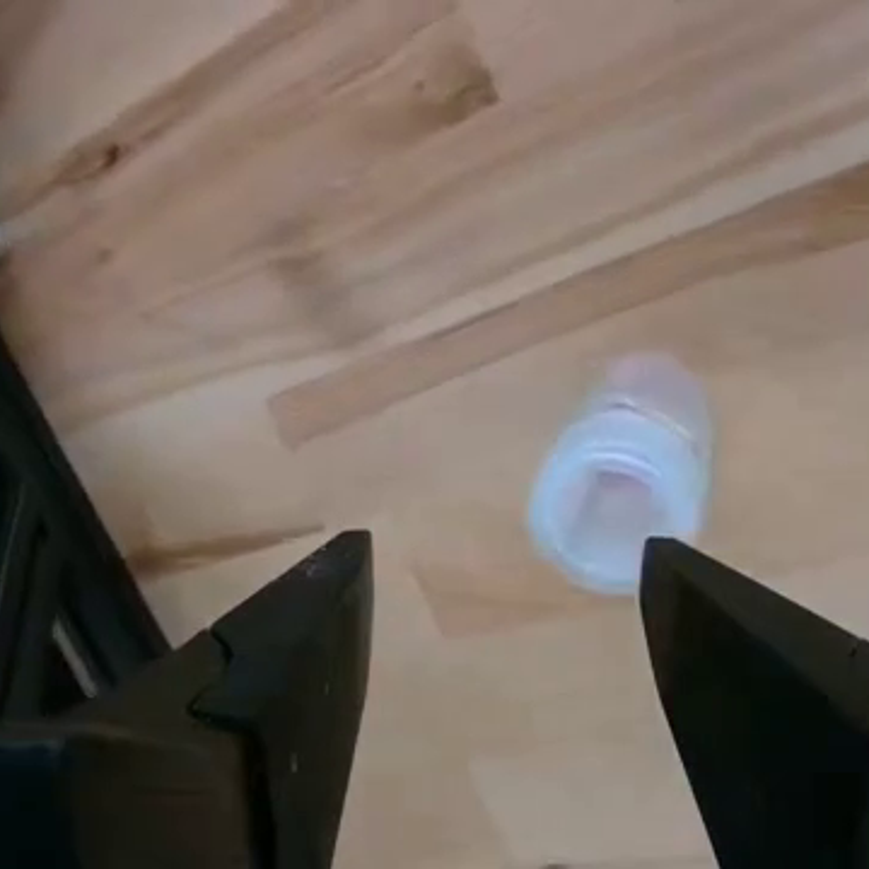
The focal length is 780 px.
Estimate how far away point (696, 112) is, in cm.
17.3
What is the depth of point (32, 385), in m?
0.26
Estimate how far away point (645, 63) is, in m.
0.17
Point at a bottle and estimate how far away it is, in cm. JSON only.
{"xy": [619, 493], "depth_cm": 14.1}
